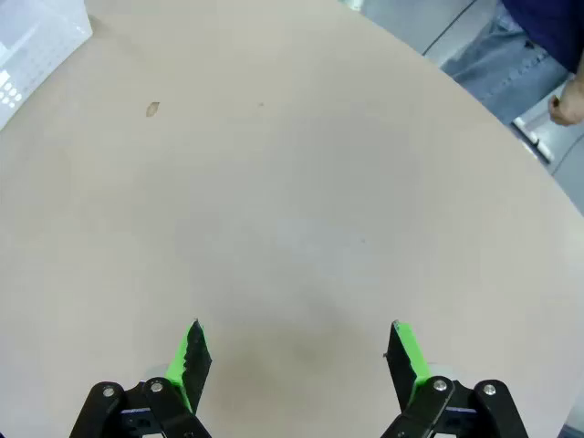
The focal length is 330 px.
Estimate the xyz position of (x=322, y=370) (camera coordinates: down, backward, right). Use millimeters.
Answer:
(107, -243, 22)

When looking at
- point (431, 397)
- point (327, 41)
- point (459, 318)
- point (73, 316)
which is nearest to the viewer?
point (431, 397)

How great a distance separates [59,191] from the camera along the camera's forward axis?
9.30 inches

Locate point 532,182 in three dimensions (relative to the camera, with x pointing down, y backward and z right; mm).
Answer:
(-59, -307, 273)

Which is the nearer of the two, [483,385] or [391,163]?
[483,385]

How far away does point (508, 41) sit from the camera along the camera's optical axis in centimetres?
49.2

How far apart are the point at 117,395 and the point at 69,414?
20.7 centimetres

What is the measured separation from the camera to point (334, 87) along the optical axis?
28.7 centimetres

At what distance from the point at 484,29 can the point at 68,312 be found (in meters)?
0.870

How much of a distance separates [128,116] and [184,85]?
0.058 meters

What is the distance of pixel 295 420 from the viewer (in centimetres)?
23.3

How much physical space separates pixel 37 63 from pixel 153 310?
0.276 m

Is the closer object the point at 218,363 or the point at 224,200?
the point at 218,363

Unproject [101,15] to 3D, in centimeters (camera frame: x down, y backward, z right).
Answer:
(-24.8, -27.2, -21.9)

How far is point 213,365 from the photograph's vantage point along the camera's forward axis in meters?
0.230

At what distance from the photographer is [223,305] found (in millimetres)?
241

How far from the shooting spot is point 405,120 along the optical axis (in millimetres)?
292

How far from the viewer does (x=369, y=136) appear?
0.928ft

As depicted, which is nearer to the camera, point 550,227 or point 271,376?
point 271,376

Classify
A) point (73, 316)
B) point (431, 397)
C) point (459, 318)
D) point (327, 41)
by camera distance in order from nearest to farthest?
point (431, 397), point (73, 316), point (459, 318), point (327, 41)

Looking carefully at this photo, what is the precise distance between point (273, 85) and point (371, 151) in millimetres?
107

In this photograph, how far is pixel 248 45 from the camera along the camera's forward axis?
284 mm

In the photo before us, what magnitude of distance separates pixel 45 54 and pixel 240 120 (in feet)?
0.739
